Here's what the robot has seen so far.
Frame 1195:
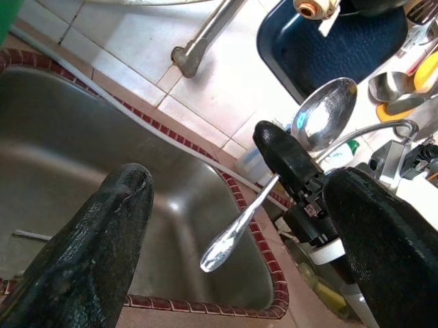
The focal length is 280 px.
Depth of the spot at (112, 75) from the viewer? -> Approx. 48.4 centimeters.
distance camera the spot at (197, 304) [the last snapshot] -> Approx. 25.2 centimeters.
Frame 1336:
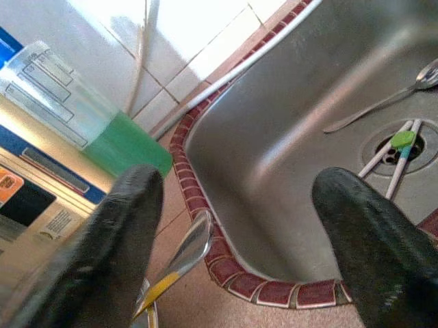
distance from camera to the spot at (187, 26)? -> Approx. 42.3 centimeters.
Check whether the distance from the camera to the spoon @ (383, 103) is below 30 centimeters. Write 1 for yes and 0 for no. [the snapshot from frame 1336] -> 0
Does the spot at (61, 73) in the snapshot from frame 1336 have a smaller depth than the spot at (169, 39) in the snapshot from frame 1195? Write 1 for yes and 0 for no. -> 1
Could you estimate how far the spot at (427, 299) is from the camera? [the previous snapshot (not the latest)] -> Approx. 5.9 centimeters.
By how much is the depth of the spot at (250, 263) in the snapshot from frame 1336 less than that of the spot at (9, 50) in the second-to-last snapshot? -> 15.1 centimeters.
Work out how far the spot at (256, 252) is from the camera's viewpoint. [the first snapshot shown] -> Approx. 44.9 centimeters.
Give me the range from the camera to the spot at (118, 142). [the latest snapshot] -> Approx. 27.6 centimeters.
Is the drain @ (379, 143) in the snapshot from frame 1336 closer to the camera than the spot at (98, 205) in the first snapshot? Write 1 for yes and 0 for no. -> 0
